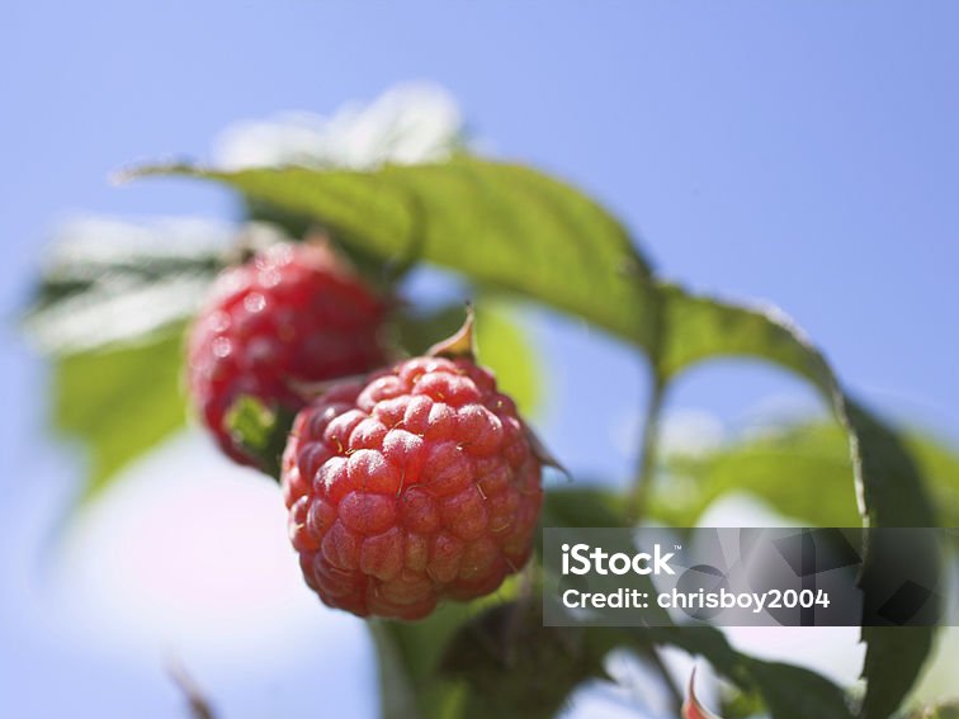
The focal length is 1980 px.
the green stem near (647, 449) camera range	16.8 centimeters
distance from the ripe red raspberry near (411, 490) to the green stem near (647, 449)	4.2 centimeters
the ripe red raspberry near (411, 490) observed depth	13.1 centimeters
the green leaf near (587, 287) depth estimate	17.1 centimeters
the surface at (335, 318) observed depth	16.3 centimeters
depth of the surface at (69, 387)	20.4 centimeters
